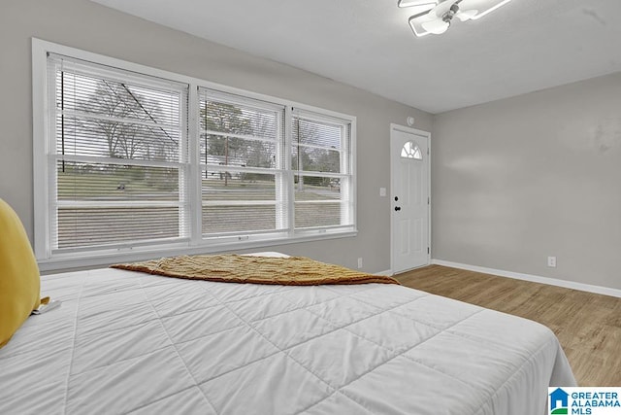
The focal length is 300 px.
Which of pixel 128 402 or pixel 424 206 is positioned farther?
pixel 424 206

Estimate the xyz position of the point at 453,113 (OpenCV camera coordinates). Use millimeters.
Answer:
(2243, -1475, 4715)

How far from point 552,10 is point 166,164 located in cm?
316

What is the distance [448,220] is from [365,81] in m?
2.62

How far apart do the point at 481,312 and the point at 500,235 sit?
3.77 meters

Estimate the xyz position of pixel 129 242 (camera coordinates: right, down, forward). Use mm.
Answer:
(-1397, 270, 2322)

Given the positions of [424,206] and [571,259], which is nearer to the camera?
[571,259]

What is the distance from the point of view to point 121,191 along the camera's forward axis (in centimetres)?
229

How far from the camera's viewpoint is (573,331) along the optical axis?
247 cm

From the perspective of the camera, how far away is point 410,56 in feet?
9.70

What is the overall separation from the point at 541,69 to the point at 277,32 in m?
2.83

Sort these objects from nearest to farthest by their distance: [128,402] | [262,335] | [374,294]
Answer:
[128,402], [262,335], [374,294]

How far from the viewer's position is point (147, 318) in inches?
41.4

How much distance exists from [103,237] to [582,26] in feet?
13.4

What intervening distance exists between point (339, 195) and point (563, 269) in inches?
114

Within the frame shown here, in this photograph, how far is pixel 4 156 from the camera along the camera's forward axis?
186cm

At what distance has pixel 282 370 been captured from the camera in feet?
2.40

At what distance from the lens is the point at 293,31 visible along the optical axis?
8.29 feet

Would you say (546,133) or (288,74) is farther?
(546,133)

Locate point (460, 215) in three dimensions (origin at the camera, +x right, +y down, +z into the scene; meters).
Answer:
(2.33, 0.12, 4.67)

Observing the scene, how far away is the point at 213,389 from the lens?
66 centimetres

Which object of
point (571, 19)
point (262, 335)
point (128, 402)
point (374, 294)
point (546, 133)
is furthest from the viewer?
point (546, 133)

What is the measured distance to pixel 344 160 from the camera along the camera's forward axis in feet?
12.4
